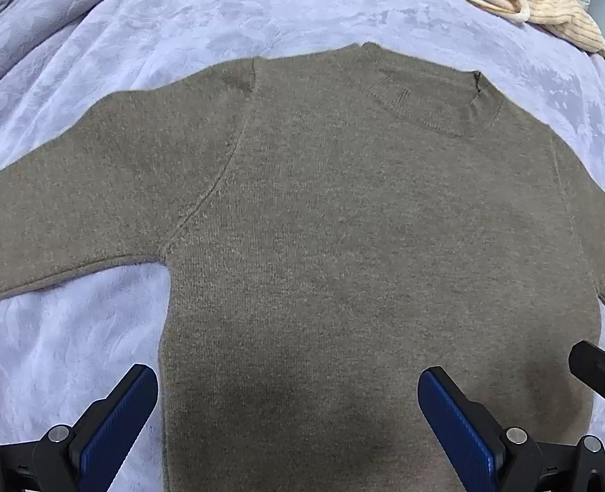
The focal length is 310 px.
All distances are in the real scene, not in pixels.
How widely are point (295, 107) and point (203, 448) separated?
0.261 meters

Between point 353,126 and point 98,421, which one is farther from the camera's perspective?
point 353,126

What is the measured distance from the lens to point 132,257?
0.197 metres

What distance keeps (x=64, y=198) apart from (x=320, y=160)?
0.211 metres

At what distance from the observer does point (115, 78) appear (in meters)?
0.237

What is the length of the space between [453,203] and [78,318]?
30.3 cm

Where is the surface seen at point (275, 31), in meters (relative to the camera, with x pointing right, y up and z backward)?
(-0.023, 0.218, -0.262)

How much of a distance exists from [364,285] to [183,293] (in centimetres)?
12.0

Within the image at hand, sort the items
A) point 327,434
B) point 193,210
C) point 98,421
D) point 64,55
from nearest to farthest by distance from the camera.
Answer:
point 98,421 < point 327,434 < point 193,210 < point 64,55

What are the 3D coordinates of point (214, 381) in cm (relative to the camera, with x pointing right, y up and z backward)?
(-5.5, -8.5, -17.9)

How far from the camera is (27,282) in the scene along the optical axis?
18.1 centimetres

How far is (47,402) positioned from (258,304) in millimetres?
193

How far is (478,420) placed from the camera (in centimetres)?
6.9

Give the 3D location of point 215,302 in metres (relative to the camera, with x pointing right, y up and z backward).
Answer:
(-0.056, -0.036, -0.193)

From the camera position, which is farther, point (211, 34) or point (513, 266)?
point (211, 34)

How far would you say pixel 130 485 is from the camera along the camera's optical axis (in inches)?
6.04

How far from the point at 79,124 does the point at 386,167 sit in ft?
0.872

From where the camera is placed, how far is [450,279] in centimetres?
21.1

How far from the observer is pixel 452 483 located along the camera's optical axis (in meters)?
0.168

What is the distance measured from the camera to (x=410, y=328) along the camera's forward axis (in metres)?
0.199

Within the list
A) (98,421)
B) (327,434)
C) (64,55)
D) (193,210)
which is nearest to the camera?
(98,421)

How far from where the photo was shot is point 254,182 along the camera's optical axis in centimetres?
21.8

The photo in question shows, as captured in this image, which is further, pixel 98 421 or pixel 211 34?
pixel 211 34
